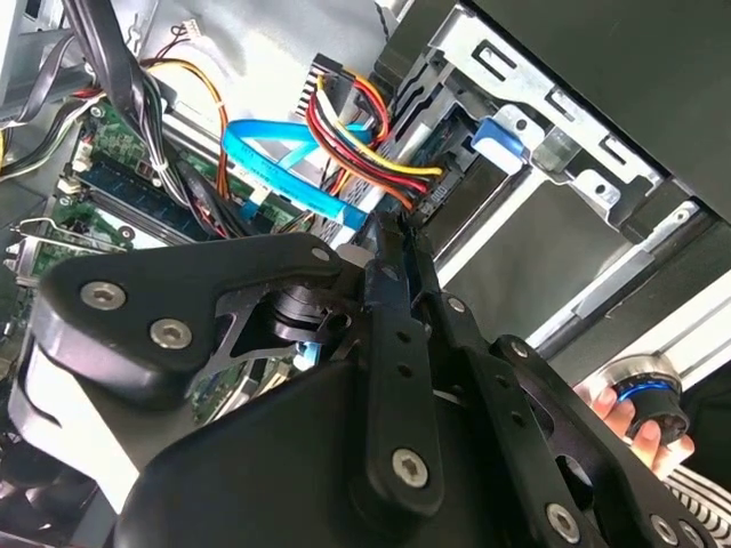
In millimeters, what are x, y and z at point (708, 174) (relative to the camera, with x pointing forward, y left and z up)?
(128, -99, 28)

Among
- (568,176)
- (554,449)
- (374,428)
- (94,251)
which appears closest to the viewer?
(374,428)

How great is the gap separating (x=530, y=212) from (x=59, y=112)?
288mm

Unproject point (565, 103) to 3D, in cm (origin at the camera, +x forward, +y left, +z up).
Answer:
(12.3, -5.6, 4.6)

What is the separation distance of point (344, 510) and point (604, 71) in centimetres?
11.9

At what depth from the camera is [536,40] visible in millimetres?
112

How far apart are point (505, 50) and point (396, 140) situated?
70 millimetres

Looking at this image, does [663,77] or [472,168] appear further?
[472,168]

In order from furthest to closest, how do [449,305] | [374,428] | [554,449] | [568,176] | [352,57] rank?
[352,57] → [568,176] → [449,305] → [554,449] → [374,428]

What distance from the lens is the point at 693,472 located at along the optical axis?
0.644 m

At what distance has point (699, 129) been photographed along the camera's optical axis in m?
0.122

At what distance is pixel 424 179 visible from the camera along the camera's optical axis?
0.149m

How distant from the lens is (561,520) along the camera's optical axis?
6.5cm

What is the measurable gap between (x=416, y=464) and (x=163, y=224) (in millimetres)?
266

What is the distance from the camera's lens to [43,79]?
19.9cm

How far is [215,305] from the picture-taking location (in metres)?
0.080

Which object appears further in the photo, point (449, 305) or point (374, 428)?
point (449, 305)

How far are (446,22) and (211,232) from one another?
7.50 inches

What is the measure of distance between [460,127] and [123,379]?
124mm

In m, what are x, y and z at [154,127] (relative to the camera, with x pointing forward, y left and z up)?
(0.215, 0.099, 0.069)

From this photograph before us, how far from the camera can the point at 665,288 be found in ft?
0.486

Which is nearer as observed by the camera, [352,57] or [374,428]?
[374,428]

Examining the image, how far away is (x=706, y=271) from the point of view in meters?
0.144
